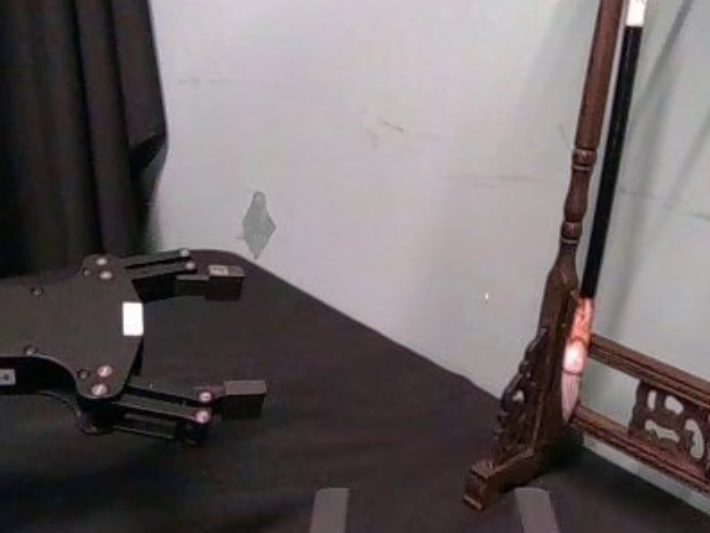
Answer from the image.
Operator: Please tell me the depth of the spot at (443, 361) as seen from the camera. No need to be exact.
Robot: It's 57 centimeters away.
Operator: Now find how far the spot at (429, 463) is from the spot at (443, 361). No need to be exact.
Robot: Somewhere around 14 centimeters.
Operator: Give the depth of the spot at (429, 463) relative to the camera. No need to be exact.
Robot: Depth: 45 centimeters.
